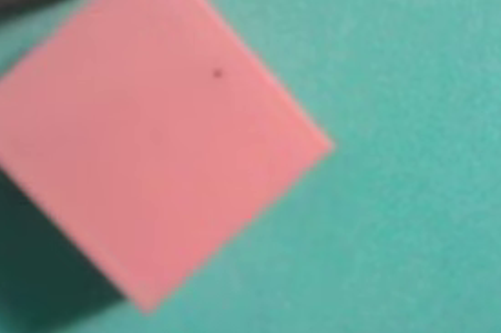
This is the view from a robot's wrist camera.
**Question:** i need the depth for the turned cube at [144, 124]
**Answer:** Somewhere near 0.101 meters.

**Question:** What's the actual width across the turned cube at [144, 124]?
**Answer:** It measures about 0.030 meters.

